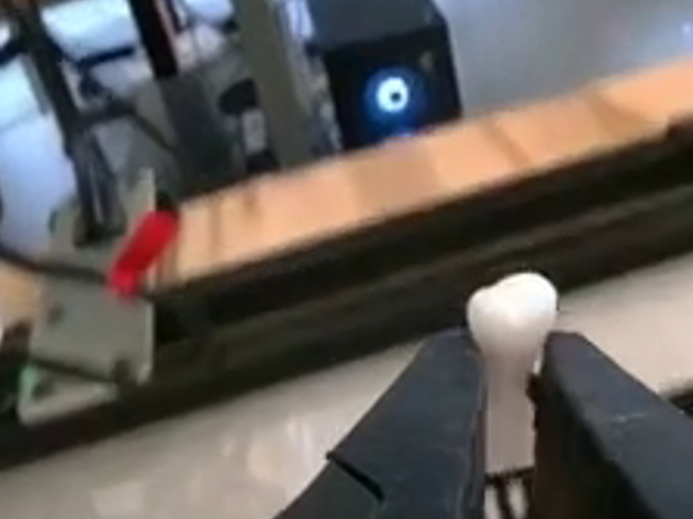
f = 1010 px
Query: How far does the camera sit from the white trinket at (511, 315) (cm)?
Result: That's 10.7 cm.
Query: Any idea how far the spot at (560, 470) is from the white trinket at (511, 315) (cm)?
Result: Just about 2.2 cm.
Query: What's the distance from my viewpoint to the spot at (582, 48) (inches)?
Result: It's 108.4 in away.
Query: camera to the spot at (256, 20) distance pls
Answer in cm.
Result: 143.9 cm.
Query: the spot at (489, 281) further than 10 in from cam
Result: Yes.
